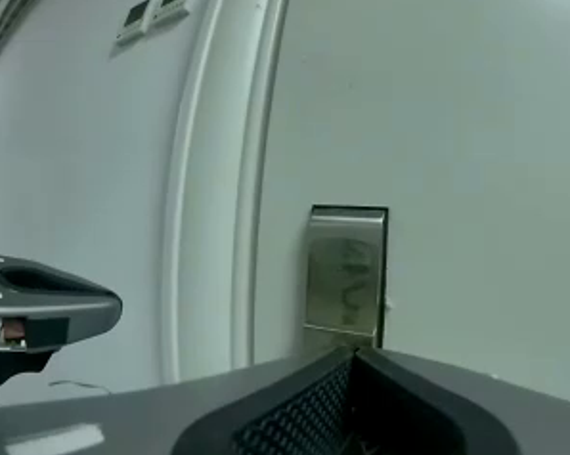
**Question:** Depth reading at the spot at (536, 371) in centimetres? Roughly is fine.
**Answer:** About 16 cm.

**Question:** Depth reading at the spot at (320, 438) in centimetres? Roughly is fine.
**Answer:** About 9 cm.

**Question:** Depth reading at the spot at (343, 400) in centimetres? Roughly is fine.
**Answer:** About 10 cm.

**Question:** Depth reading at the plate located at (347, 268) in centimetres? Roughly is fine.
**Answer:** About 23 cm.

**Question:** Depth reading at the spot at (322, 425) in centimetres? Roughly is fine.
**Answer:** About 9 cm.

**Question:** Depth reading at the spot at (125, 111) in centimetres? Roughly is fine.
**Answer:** About 43 cm.

